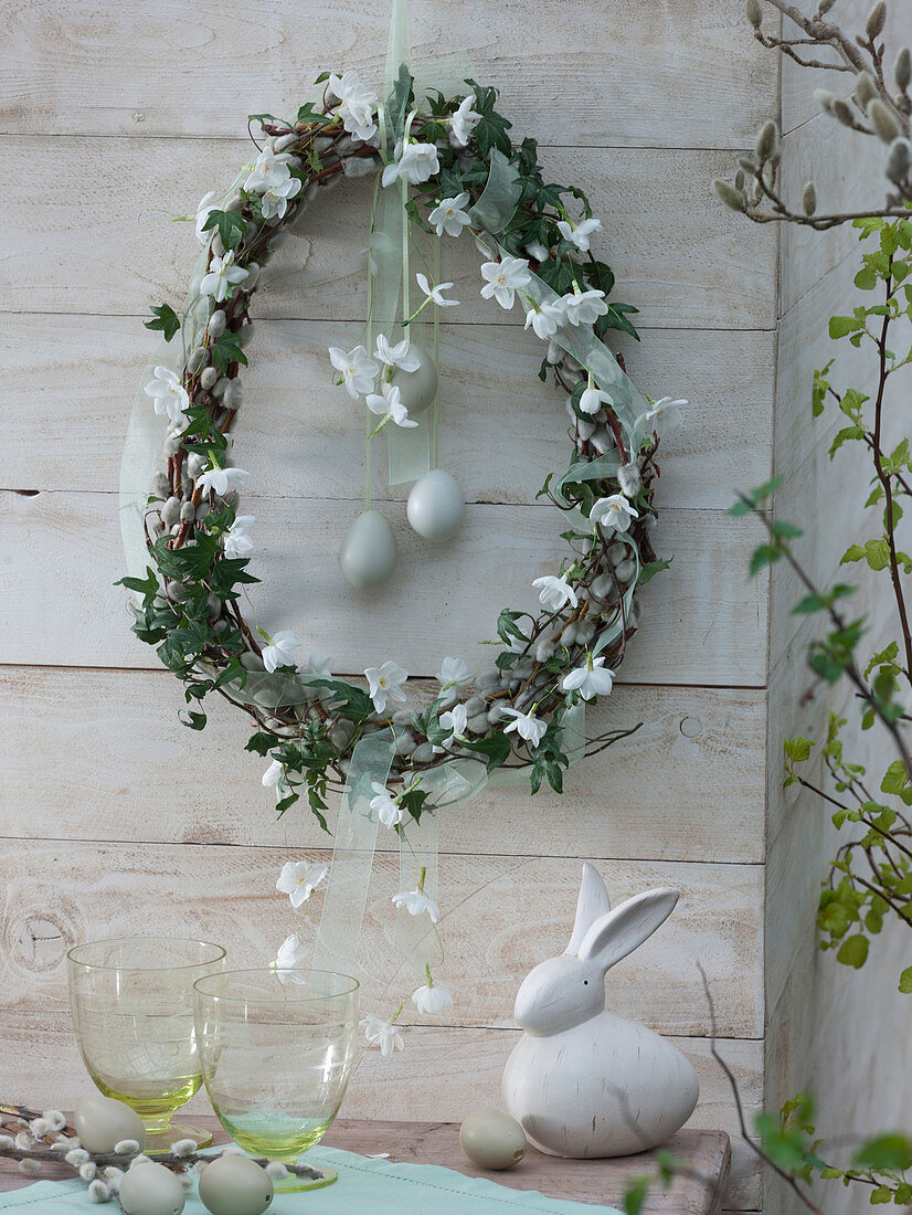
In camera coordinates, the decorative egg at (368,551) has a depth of 127 centimetres.
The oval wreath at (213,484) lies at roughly 121 centimetres from the camera.
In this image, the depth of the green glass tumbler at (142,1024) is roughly 118 centimetres.
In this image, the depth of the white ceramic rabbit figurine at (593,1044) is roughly 118 centimetres.
